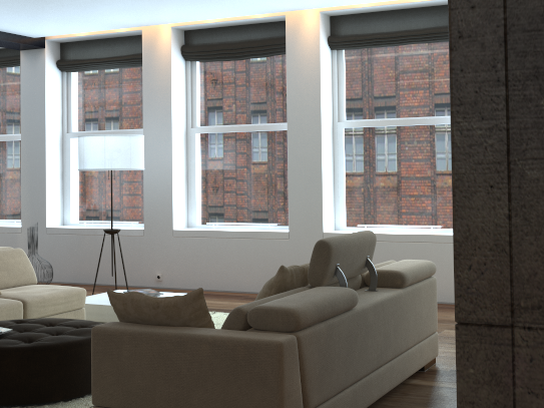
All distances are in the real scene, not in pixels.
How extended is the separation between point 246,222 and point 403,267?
458 centimetres

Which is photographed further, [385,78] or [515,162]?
[385,78]

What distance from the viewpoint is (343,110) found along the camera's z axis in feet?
31.5

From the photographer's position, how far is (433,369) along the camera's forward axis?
596 centimetres

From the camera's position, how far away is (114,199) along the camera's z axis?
1089cm

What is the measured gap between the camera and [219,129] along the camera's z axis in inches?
402

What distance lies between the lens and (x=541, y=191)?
158 cm

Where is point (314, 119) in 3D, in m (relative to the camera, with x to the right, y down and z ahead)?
(0.44, -0.89, 9.36)

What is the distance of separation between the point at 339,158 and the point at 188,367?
5816mm

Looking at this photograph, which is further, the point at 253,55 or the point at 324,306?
the point at 253,55

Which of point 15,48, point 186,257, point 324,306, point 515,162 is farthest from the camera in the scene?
point 15,48

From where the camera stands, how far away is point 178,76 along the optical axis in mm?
10235

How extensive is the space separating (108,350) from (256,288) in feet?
18.2

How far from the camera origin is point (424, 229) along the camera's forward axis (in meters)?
9.23

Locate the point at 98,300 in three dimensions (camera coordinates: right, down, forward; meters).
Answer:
(-1.56, 0.86, 8.02)

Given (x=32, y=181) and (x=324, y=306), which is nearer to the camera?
(x=324, y=306)

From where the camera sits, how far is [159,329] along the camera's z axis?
13.6 ft

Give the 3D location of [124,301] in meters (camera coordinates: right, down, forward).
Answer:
(-0.70, 0.46, 4.27)

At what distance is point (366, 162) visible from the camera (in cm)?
948

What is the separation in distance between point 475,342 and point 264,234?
8.03m

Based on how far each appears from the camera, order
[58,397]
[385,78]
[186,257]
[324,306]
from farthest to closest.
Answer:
1. [186,257]
2. [385,78]
3. [58,397]
4. [324,306]

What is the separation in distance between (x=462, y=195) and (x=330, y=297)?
2.82 m

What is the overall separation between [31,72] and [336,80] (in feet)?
13.0
